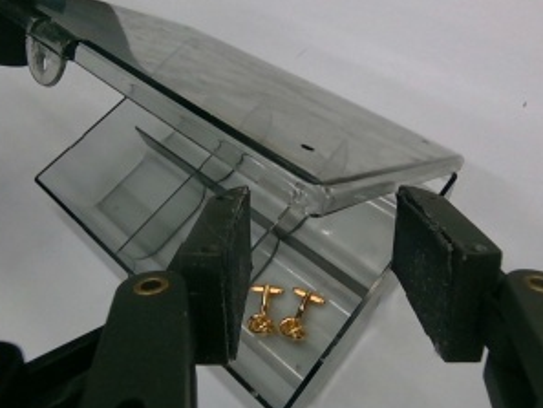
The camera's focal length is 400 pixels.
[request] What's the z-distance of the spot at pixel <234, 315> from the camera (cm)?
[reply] 7.8 cm
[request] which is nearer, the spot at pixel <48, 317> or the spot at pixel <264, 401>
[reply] the spot at pixel <264, 401>
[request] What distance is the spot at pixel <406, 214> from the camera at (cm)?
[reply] 9.0 cm
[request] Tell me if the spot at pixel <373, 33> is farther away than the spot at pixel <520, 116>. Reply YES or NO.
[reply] YES
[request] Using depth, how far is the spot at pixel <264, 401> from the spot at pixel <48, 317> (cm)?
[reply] 15.2 cm
